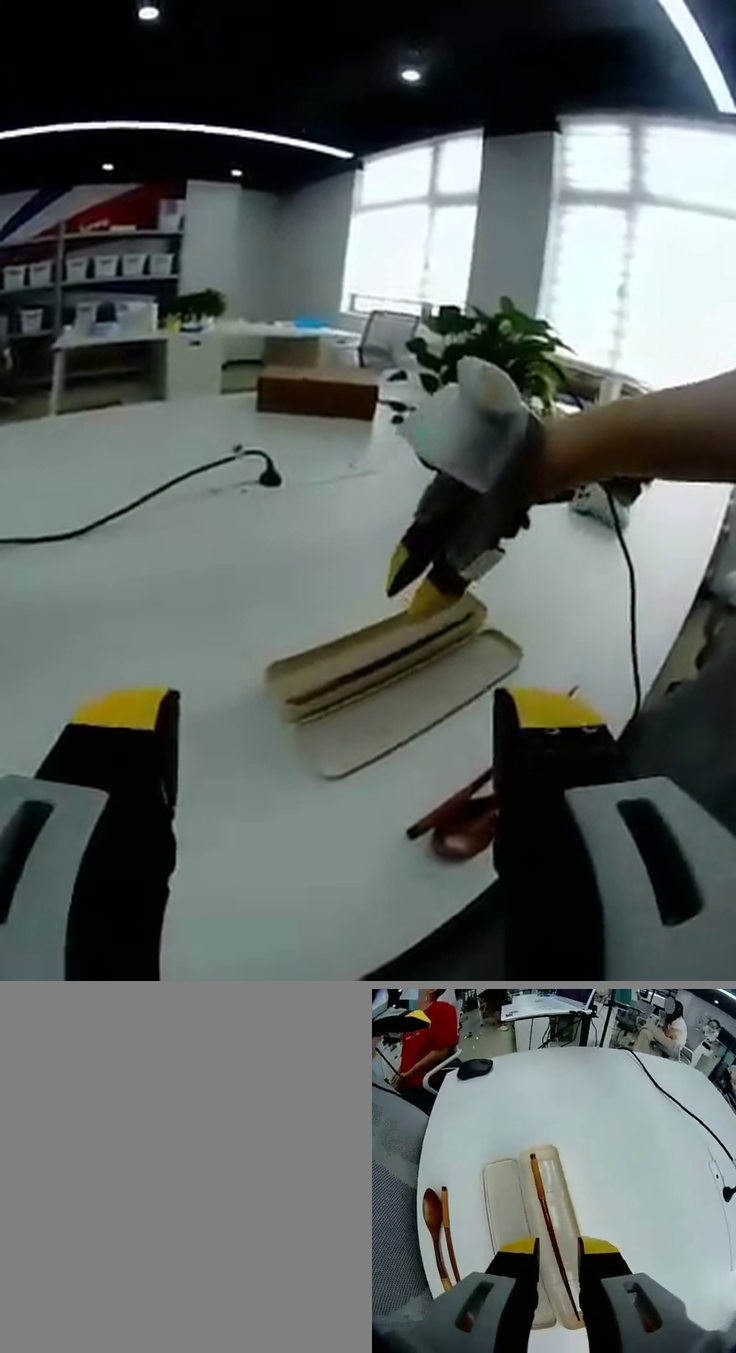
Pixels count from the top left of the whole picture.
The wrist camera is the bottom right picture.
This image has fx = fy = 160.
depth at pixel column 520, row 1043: 61.3 in
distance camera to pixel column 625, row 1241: 7.1 in
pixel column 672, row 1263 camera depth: 6.3 in
